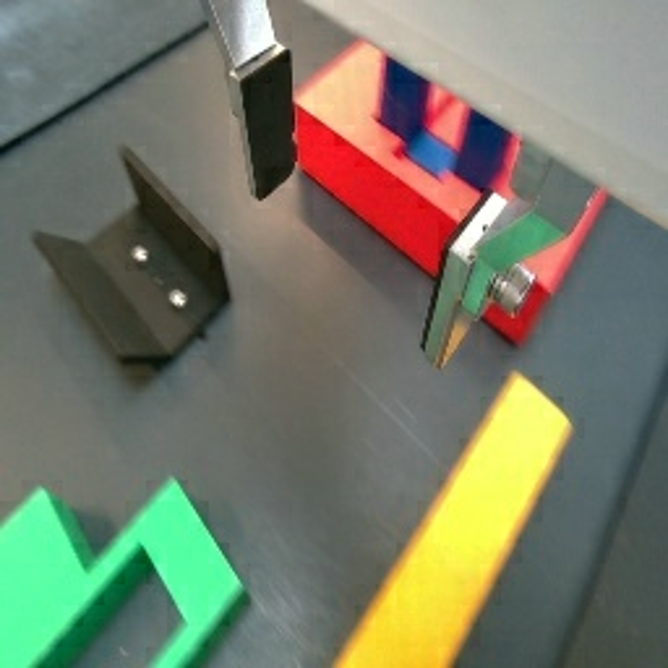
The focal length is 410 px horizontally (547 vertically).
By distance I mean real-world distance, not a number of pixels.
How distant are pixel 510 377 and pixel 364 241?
14.1cm

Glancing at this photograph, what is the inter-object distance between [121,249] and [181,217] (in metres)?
0.079

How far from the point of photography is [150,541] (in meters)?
0.215

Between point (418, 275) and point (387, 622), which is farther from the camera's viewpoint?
point (418, 275)

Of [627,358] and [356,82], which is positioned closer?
[627,358]

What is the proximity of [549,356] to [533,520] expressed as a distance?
9.7cm

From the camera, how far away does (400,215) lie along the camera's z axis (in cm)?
31.9

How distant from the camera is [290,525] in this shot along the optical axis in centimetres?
24.8

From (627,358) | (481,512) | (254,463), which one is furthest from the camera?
(627,358)

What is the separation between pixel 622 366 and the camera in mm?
296

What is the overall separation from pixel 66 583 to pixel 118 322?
126mm

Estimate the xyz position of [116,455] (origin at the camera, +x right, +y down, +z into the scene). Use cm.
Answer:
(-13.8, 6.0, 26.6)

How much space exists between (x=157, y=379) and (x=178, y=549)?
0.347ft

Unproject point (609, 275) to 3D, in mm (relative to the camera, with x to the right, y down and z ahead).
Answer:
(233, -36, 333)

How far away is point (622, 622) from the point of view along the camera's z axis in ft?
0.679

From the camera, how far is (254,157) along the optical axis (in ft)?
0.536

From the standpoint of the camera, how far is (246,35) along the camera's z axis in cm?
14.4

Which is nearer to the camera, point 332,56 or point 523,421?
point 523,421

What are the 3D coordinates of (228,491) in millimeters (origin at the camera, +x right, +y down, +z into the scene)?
(-62, 75, 256)

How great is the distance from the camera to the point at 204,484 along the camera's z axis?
0.258 metres

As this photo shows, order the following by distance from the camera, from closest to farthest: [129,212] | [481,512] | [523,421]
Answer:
1. [481,512]
2. [523,421]
3. [129,212]

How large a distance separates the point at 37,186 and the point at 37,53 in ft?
0.372

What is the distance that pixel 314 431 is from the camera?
0.274 metres
